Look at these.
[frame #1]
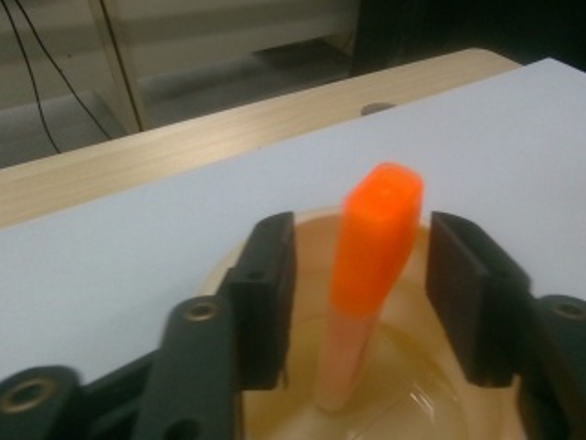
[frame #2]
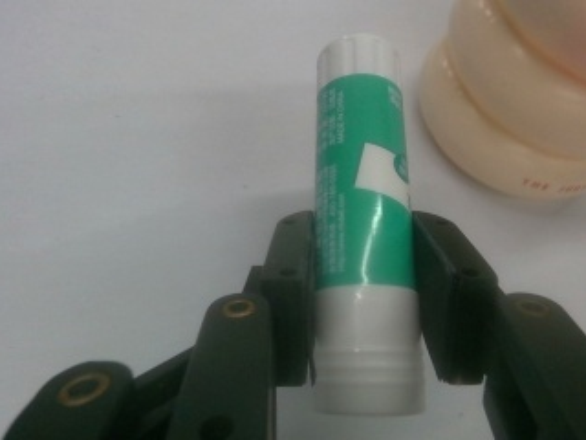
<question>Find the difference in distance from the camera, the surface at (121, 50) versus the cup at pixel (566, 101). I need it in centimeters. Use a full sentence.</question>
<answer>The depth of the surface at (121, 50) exceeds that of the cup at pixel (566, 101) by 6.5 cm.</answer>
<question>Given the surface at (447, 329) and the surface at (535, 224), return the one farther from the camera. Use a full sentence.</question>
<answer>Of the two, the surface at (447, 329) and the surface at (535, 224), the farther is the surface at (535, 224).</answer>
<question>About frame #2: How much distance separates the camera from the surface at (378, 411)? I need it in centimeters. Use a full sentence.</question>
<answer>Relative to the camera, the surface at (378, 411) sits at a depth of 7.3 cm.</answer>
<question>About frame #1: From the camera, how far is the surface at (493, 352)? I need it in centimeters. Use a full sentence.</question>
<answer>The camera is separated from the surface at (493, 352) by 7.0 cm.</answer>
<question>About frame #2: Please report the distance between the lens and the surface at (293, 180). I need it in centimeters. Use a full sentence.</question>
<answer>Measured from the camera, the surface at (293, 180) is 17.3 cm away.</answer>
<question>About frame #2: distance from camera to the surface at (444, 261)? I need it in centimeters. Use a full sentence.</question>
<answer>Looking through the camera, the surface at (444, 261) is about 7.0 cm away.</answer>
